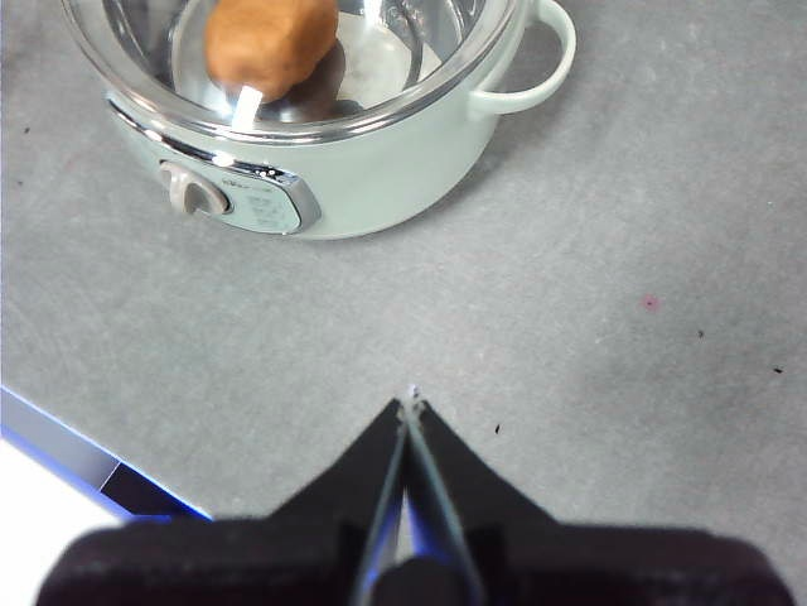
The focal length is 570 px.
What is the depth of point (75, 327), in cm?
37.3
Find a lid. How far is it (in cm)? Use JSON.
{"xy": [401, 53], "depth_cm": 40.0}
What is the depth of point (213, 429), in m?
0.36
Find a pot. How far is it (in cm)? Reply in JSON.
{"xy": [371, 139], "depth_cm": 26.8}
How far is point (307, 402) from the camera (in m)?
0.36
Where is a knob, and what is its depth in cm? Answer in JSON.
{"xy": [192, 195], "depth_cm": 30.3}
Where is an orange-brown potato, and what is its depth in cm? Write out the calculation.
Pixel: (265, 44)
Edge pixels: (206, 51), (328, 51)
Size in pixels = 328 - 206 = 122 px
Real size ≈ 7.2 cm
Depth = focal length × real size / size in pixels = 570 × 7.2 / 122 = 33.6 cm
